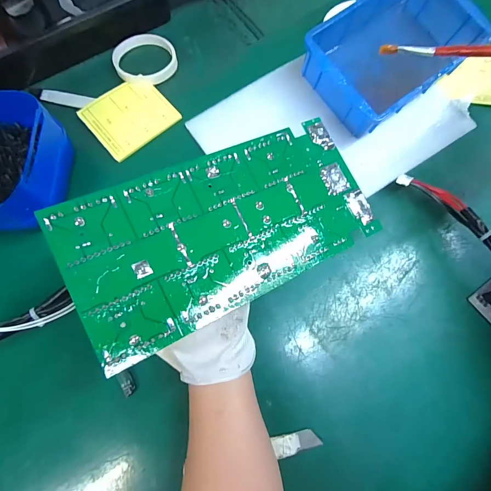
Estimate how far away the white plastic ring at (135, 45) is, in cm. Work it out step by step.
Edges: (111, 60), (177, 60)
True size ≈ 9.3 cm
Apparent size = 177 - 111 = 66 px
Focal length ≈ 320 px
Depth = focal length × true size / apparent size = 320 × 9.3 / 66 = 45.1 cm
